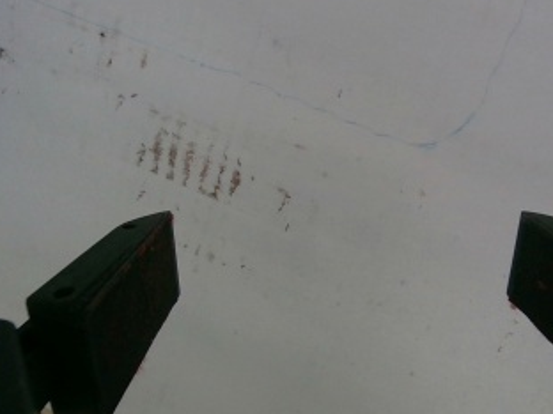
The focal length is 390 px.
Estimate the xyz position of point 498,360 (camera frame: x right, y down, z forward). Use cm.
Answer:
(13.9, 9.6, 23.0)

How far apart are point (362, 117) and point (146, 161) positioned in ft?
0.466

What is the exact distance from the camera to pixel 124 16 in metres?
0.241

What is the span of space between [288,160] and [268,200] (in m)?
0.029

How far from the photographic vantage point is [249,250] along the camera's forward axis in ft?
0.838

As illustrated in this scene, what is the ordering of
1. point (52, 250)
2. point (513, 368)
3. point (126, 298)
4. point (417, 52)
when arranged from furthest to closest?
1. point (52, 250)
2. point (513, 368)
3. point (417, 52)
4. point (126, 298)

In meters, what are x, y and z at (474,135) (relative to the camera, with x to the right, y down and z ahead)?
(0.111, -0.040, 0.207)

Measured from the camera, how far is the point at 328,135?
0.227m

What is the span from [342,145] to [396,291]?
0.317 ft

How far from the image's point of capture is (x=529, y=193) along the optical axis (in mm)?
206

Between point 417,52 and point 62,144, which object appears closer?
point 417,52

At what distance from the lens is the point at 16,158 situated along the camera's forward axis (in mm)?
286

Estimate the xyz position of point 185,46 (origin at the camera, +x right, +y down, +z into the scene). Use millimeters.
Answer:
(-54, -97, 236)

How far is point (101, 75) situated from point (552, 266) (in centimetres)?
26.2

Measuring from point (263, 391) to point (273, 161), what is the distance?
0.546 feet

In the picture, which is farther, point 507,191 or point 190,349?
point 190,349

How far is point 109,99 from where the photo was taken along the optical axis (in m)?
0.256

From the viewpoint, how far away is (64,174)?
0.910 ft

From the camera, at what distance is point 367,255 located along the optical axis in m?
0.236

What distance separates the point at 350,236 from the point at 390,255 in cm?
2.8

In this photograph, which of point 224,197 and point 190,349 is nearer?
point 224,197

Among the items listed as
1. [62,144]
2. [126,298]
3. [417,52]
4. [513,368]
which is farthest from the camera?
[62,144]

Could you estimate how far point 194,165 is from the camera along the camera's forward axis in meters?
0.252
